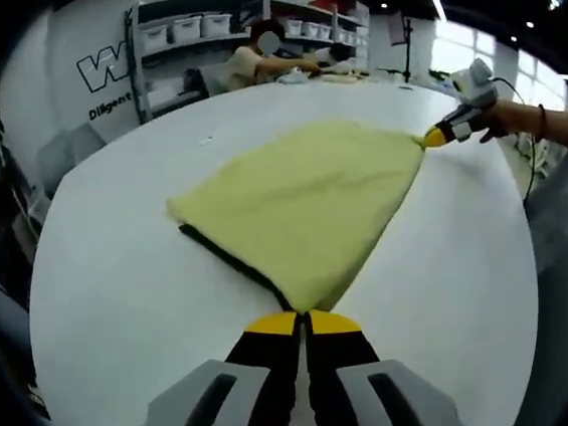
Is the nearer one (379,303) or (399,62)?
(379,303)

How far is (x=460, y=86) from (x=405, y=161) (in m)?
0.190

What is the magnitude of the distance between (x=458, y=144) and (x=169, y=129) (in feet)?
2.554

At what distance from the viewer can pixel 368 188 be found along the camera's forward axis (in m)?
0.220

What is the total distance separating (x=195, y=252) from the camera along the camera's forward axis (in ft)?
0.606

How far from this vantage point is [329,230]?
178 millimetres

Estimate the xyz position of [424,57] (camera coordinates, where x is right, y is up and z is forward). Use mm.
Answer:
(3255, 3794, 3238)

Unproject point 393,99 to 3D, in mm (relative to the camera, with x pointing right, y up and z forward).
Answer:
(418, 448, 669)

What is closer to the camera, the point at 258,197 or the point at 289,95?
the point at 258,197

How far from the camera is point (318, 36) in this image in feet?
7.874

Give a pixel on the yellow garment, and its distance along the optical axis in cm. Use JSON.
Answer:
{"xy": [302, 202], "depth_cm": 20.8}

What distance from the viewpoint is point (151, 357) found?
109 mm

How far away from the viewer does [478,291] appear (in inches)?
4.59

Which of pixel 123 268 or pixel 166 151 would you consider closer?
pixel 123 268

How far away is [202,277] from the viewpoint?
0.164 meters

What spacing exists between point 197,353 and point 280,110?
56.1 centimetres

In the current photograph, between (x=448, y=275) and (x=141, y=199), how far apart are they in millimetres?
382

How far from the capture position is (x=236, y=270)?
0.548 feet

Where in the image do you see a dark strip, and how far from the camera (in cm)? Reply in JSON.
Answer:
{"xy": [231, 262], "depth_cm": 17.4}
